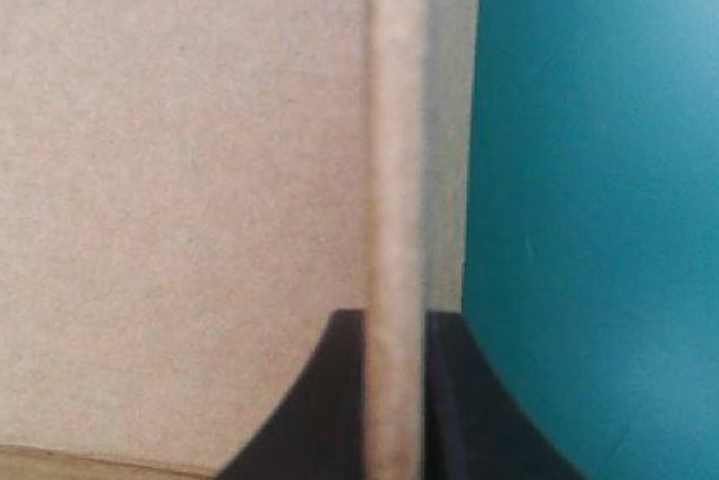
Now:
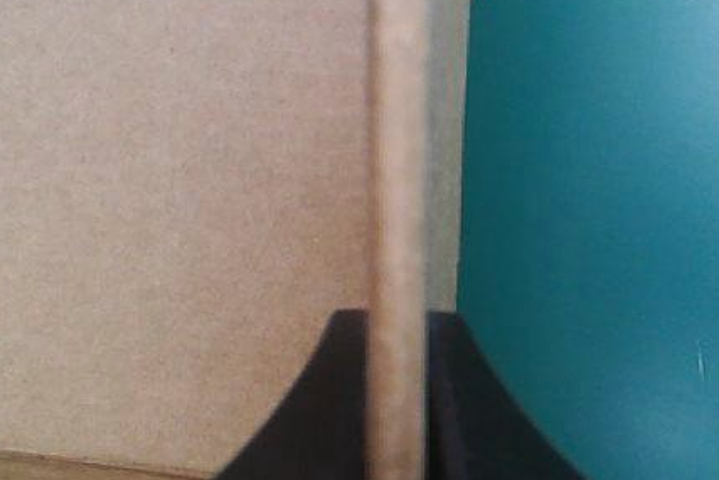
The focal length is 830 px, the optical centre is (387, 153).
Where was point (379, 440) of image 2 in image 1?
moved
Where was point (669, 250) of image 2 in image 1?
[501, 146]
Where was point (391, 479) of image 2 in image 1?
moved
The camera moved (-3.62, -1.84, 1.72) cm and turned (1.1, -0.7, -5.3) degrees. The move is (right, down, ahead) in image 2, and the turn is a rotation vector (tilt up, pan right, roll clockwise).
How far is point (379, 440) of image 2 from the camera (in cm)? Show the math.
Match in image 1: it moved, so can't triangulate
Depth ≈ 9.0 cm
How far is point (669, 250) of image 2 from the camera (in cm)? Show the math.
Match in image 1: (501, 146)
Lens distortion: small
Corrected for the turn = (501, 146) rotated by (-1.1, 0.7, 5.3) degrees = (511, 173)
Parallax in x = 511 - 669 = -158 px
Pixels from centre = 511 - 387 = 124 px
Depth = (focal length * move right - pixels from centre * move ahead) / parallax = (830 * (-3.62) - 124 * 1.72) / (-158) = (-3004.6 - 213.28) / (-158) = -3217.88 / (-158) = 20.4 cm
